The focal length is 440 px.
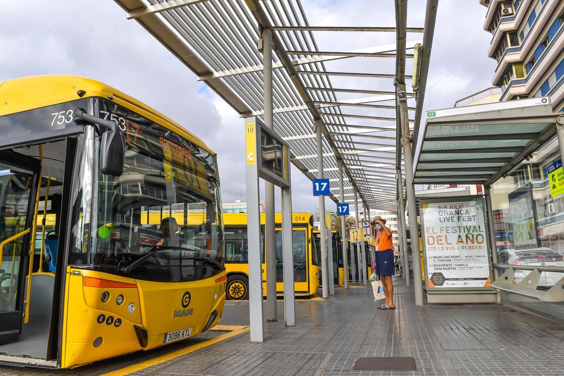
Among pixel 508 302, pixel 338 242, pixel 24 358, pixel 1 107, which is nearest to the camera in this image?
pixel 24 358

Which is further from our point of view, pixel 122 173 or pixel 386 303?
pixel 386 303

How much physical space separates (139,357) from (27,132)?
2.91 metres

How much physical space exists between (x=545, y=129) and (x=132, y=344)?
647cm

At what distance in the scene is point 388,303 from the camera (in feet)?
31.3

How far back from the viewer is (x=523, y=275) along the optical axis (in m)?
8.07

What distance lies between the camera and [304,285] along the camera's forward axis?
46.2 feet

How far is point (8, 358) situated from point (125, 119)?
2698 mm

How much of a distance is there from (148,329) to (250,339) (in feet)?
6.19

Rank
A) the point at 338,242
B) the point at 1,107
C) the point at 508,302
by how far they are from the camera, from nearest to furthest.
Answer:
the point at 1,107 → the point at 508,302 → the point at 338,242

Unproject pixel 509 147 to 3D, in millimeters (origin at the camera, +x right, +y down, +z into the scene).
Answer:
(4012, -714, 7758)

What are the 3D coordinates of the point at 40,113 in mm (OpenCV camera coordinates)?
(-2645, -818, 4820)

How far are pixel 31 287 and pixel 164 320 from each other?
1.85 meters

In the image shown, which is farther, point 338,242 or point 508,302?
point 338,242

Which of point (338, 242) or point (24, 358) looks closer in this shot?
point (24, 358)

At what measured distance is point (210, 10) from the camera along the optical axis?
9.46 metres

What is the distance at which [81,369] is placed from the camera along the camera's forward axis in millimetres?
4812

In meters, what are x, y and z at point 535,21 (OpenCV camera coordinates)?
(21.07, -13.88, 36.69)

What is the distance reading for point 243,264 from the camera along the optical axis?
1352cm

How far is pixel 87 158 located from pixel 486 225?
8.65 meters

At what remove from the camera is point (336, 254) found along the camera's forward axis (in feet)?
67.5

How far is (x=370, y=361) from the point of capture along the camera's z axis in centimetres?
461

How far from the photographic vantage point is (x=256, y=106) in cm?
1445
